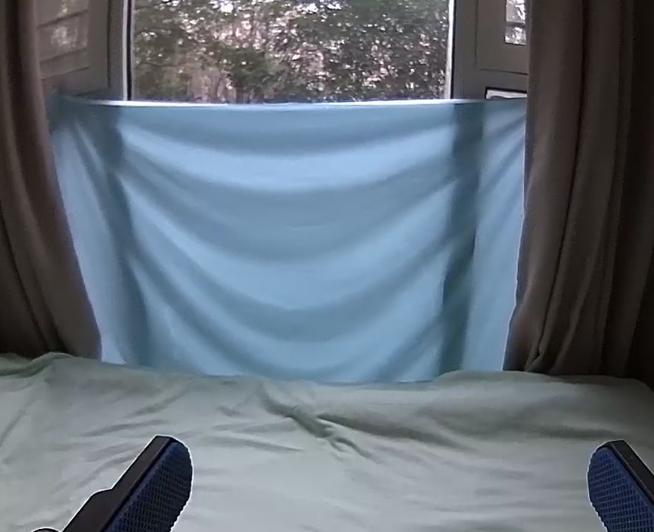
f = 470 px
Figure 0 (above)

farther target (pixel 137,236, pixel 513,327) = pixel 137,236
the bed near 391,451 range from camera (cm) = 85.0
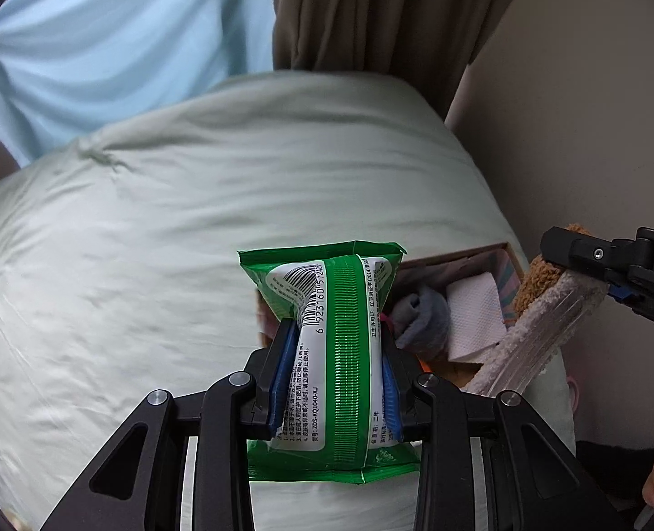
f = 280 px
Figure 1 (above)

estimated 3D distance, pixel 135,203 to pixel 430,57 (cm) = 81.3
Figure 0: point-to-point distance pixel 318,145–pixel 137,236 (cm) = 52.6
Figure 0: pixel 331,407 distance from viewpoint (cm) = 94.6
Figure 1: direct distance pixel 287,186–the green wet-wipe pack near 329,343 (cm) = 43.2
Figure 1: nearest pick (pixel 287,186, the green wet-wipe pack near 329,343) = green wet-wipe pack near 329,343
